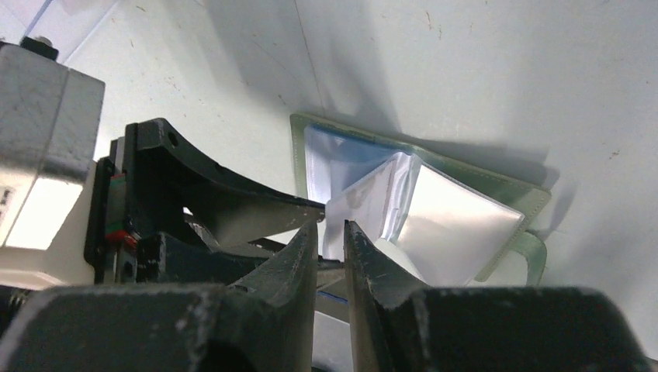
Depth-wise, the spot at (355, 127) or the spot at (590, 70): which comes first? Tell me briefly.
The nearer one is the spot at (590, 70).

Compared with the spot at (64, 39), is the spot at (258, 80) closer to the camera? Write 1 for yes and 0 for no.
1

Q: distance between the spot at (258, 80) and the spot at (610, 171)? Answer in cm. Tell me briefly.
The distance is about 20.1 cm.

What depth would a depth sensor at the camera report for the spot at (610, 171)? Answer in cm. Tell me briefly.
Roughly 15.9 cm.

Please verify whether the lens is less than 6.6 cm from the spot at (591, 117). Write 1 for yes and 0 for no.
0

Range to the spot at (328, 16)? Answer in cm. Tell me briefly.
It's 16.7 cm away.

